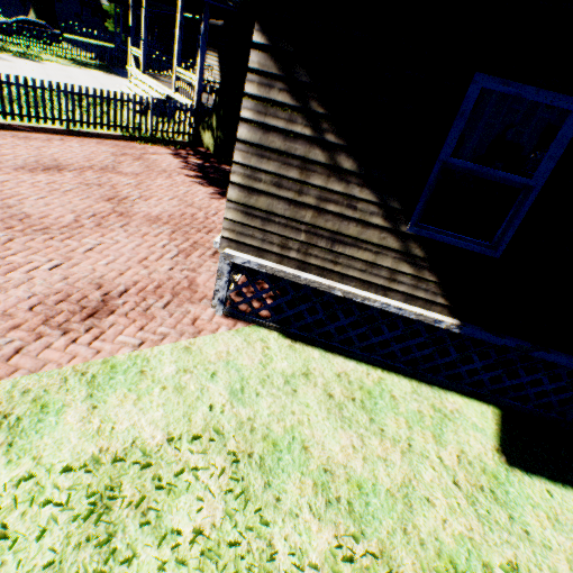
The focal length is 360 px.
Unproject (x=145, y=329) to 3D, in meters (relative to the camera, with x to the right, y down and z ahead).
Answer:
(-1.78, 0.54, 4.53)

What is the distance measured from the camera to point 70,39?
25.0 meters

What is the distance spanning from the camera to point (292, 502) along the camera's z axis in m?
3.25

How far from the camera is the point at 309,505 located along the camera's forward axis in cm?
327

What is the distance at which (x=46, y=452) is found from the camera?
3.07 metres

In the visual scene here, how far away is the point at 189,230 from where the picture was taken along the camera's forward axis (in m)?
7.06

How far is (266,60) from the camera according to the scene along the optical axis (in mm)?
3442

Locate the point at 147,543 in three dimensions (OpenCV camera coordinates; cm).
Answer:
(-104, 190, 275)

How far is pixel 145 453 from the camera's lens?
10.7 feet

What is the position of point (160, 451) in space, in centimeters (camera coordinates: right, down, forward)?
(-116, 149, 333)

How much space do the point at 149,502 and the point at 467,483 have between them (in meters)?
3.12

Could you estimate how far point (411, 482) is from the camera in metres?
3.71

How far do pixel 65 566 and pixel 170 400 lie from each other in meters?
1.49

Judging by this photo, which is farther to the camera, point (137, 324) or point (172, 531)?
point (137, 324)

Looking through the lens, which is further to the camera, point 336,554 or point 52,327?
point 52,327

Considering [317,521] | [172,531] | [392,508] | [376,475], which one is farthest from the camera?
[376,475]

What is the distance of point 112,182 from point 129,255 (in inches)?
132

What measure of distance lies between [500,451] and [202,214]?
664 centimetres

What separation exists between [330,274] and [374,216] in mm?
898

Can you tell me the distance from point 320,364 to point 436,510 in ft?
6.37

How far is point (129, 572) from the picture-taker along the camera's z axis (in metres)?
2.59

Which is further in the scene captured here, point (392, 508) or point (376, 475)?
point (376, 475)

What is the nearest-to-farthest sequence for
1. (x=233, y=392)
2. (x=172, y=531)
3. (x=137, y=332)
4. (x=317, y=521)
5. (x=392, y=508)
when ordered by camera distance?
(x=172, y=531) < (x=317, y=521) < (x=392, y=508) < (x=233, y=392) < (x=137, y=332)
